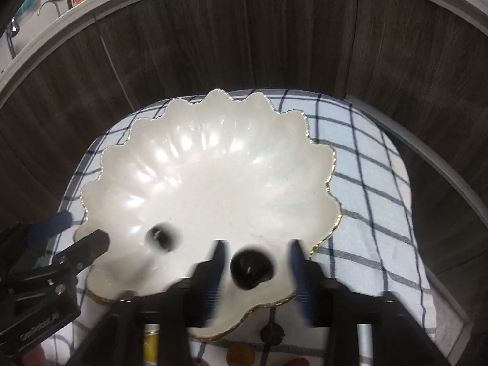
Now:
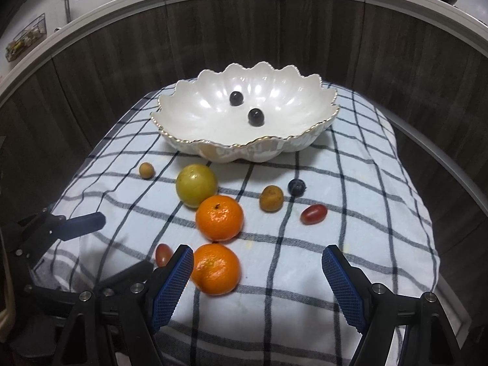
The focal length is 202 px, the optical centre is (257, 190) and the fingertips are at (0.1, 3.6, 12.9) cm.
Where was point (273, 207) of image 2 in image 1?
[244, 364]
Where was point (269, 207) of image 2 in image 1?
[238, 363]
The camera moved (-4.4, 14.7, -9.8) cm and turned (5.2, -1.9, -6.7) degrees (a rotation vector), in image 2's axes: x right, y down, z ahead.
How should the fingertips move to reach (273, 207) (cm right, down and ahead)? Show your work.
Match in image 1: (244, 364)
Lens distortion: too large to triangulate
Depth by eye ≈ 20.9 cm
Right of the camera = (x − centre x) × depth / focal length = (273 − 257) × 20.9 / 202 = 1.7 cm
Down from the camera = (y − centre y) × depth / focal length = (207 − 190) × 20.9 / 202 = 1.8 cm
From the fingertips = (right, down, depth) − fingertips = (1.7, 1.8, 20.9) − (0.1, 3.6, 12.9) = (1.6, -1.8, 8.0) cm
Would closing now pinch that exact spot? no
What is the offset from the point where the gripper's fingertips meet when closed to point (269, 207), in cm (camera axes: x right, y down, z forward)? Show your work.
Match in image 1: (238, 363)
Lens distortion: too large to triangulate
Depth by eye ≈ 20.8 cm
Right of the camera = (x − centre x) × depth / focal length = (269 − 257) × 20.8 / 202 = 1.2 cm
Down from the camera = (y − centre y) × depth / focal length = (207 − 190) × 20.8 / 202 = 1.8 cm
From the fingertips = (right, down, depth) − fingertips = (1.2, 1.8, 20.8) − (0.1, 3.6, 12.9) = (1.1, -1.8, 7.9) cm
Would closing now pinch that exact spot? no
